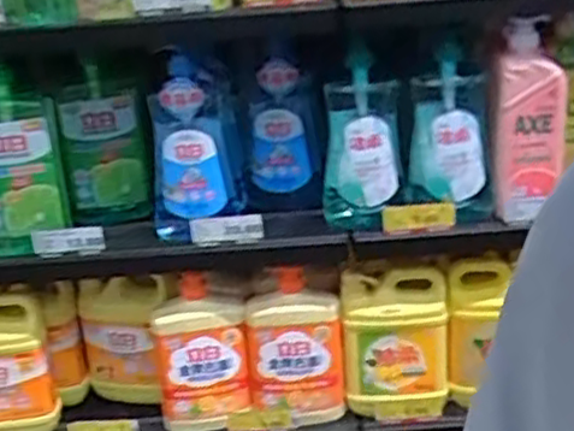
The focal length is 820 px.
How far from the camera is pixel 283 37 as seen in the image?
103.3 cm

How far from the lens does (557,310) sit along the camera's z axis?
1.066 ft

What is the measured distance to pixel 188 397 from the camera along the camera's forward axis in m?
1.185

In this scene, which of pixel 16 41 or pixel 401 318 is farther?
pixel 401 318

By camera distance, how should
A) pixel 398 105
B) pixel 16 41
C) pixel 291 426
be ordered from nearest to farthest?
pixel 16 41
pixel 398 105
pixel 291 426

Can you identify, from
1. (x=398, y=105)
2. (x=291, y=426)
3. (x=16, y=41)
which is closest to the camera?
(x=16, y=41)

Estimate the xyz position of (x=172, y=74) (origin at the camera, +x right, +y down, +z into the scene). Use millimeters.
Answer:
(-141, -174, 1006)

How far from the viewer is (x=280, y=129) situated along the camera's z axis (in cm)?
114.7

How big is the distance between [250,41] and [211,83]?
113 millimetres

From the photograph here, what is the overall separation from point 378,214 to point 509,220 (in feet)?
0.555

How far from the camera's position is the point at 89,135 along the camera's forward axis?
1103 mm

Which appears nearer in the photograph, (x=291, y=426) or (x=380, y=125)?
(x=380, y=125)

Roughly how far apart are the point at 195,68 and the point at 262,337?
0.385 metres

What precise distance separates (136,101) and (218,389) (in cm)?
42.8

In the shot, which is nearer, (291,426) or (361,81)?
(361,81)

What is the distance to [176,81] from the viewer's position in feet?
3.271

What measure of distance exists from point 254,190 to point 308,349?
0.245m

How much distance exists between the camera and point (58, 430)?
1.195 meters

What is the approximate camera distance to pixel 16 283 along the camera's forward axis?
3.767 feet

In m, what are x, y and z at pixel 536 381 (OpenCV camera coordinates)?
(0.109, 0.072, 0.359)

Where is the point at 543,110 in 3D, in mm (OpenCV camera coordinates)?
(321, -132, 1028)

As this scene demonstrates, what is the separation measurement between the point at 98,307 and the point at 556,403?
0.964 m

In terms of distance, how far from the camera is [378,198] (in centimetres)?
108.3
